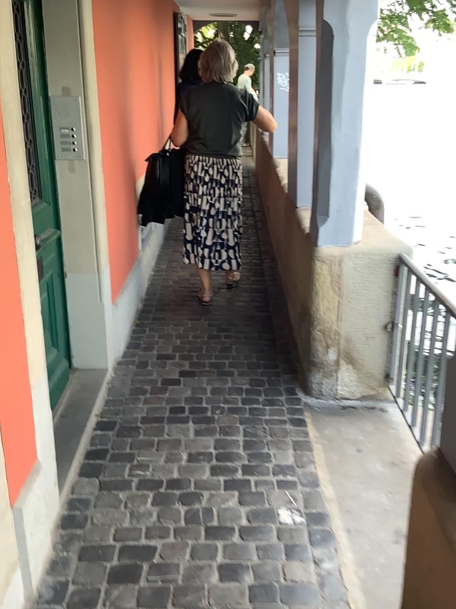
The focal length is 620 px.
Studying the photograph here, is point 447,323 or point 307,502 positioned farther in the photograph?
point 307,502

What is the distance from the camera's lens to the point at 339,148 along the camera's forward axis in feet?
8.53

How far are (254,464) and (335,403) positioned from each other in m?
0.63

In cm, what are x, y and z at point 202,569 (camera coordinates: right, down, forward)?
(-8, 83, 199)

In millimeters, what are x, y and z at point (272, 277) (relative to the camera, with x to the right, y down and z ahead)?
(298, -185, 4197)

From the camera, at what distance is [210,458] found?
8.36 feet

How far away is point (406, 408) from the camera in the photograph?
8.63 ft

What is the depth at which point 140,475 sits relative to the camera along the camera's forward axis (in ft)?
7.97

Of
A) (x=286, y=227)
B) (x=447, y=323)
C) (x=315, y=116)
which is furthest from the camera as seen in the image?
(x=286, y=227)

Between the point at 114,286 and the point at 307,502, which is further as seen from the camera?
the point at 114,286

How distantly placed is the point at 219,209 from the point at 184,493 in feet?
6.80

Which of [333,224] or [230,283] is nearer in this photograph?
[333,224]

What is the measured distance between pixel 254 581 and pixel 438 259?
128cm

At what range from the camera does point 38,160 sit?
258 centimetres

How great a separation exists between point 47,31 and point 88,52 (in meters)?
0.24

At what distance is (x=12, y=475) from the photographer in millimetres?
1745

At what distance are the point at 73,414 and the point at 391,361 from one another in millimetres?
1442

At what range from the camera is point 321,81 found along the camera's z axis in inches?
101

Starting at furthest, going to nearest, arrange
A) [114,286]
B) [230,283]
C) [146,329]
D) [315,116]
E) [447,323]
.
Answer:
[230,283] → [146,329] → [114,286] → [315,116] → [447,323]

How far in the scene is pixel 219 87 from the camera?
374cm

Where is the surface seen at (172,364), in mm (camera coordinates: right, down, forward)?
(-291, 317, 3300)

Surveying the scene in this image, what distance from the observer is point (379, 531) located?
85.5 inches

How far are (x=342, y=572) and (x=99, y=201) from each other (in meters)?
1.95
